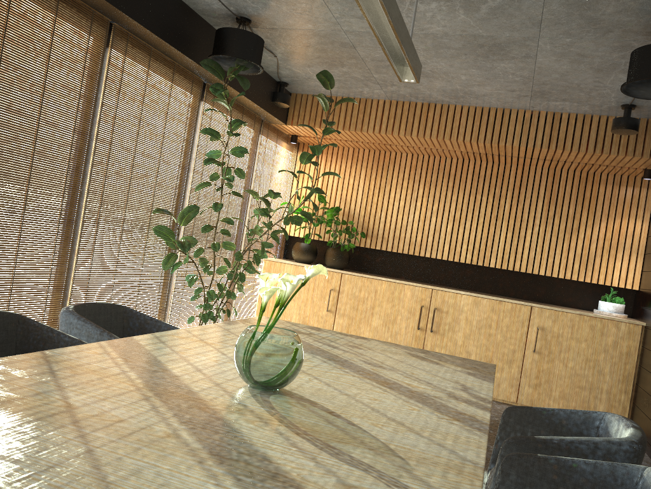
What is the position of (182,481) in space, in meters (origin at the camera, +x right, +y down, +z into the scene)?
(-0.35, 0.58, 1.38)

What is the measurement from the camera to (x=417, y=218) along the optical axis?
8011mm

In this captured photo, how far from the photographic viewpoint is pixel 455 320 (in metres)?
7.19

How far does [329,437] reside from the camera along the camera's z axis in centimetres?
187

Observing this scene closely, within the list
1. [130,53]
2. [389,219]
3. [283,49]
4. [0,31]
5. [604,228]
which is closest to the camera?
[0,31]

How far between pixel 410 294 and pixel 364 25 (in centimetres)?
366

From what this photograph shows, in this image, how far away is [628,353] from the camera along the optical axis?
6.57 m

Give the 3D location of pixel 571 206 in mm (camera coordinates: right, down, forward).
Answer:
(3235, -497, 7403)

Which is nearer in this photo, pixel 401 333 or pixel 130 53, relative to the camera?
pixel 130 53

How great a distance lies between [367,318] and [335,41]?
3.66 meters

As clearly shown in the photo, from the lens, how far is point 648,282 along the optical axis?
22.0 ft

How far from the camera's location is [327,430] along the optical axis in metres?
1.94

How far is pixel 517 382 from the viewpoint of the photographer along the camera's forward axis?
6.92 meters

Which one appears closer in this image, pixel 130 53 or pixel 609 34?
pixel 609 34

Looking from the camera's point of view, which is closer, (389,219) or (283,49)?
(283,49)

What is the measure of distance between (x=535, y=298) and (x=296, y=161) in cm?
399

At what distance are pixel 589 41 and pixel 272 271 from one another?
195 inches

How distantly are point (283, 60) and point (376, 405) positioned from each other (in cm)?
473

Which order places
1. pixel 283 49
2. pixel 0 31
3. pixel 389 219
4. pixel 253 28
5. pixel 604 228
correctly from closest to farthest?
pixel 0 31
pixel 253 28
pixel 283 49
pixel 604 228
pixel 389 219

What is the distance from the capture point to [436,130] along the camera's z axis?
6.86m

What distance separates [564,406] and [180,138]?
540 cm

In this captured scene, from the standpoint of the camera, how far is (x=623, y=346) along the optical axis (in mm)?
6587

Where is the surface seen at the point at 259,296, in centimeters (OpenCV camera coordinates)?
(-94, 74, 803)
